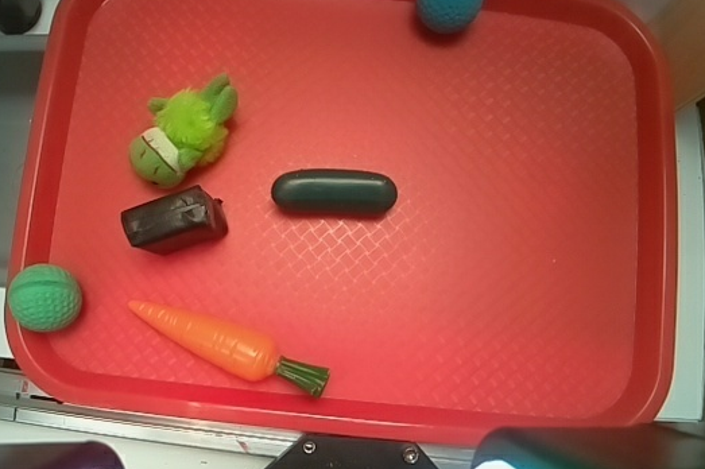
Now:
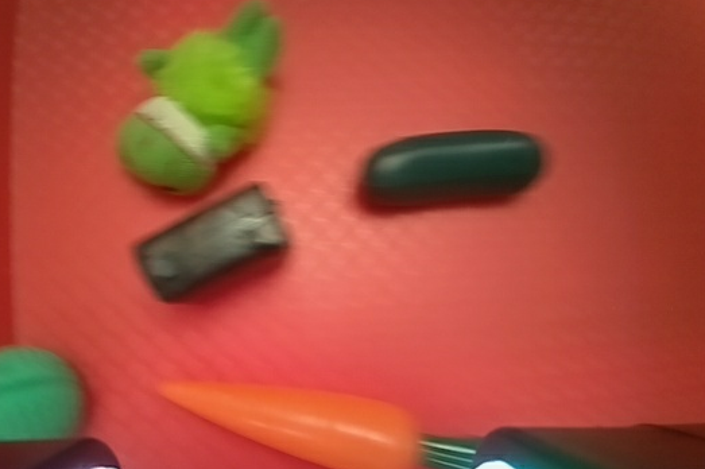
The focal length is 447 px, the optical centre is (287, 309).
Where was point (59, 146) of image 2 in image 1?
[95, 146]
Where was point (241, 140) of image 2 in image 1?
[202, 159]
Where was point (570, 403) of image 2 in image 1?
[394, 360]
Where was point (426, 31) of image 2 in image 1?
[338, 102]
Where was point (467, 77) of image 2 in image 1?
[360, 136]
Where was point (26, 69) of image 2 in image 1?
[82, 94]
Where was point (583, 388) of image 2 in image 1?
[404, 352]
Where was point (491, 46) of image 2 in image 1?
[381, 116]
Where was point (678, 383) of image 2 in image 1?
[480, 362]
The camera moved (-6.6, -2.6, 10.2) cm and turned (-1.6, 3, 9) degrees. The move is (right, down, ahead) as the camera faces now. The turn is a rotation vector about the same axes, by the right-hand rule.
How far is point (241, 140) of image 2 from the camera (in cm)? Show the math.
Match in image 1: (202, 159)
Lens distortion: small
With the camera's turn undone = (202, 159) rotated by (1.6, -3, -9) degrees = (153, 160)
Disparity in x = 153 - 241 = -88 px
Pixels from centre = 153 - 287 = -134 px
Depth = (focal length * move right - pixels from centre * move ahead) / disparity = (447 * (-6.6) - (-134) * 10.2) / (-88) = (-2950.2 - (-1366.8)) / (-88) = -1583.4 / (-88) = 18.0 cm
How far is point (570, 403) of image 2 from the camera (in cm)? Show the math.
Match in image 1: (394, 360)
Lens distortion: too large to triangulate
Depth: about 18.7 cm
